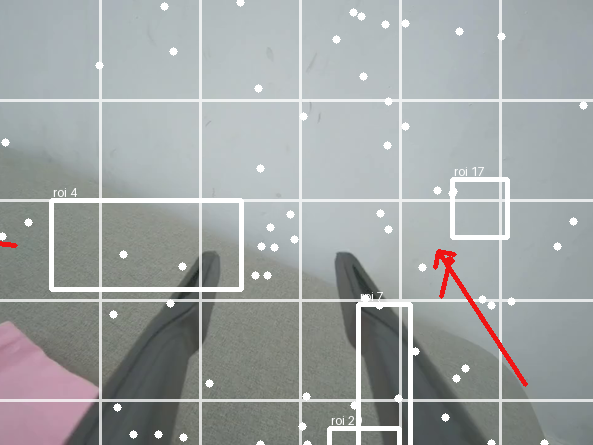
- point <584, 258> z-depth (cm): 45
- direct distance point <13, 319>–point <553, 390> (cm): 87
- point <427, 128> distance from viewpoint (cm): 41
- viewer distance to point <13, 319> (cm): 25
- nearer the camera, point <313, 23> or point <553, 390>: point <313, 23>
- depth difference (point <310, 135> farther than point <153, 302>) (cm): 15
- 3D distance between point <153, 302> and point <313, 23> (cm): 39
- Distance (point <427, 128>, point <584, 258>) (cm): 31
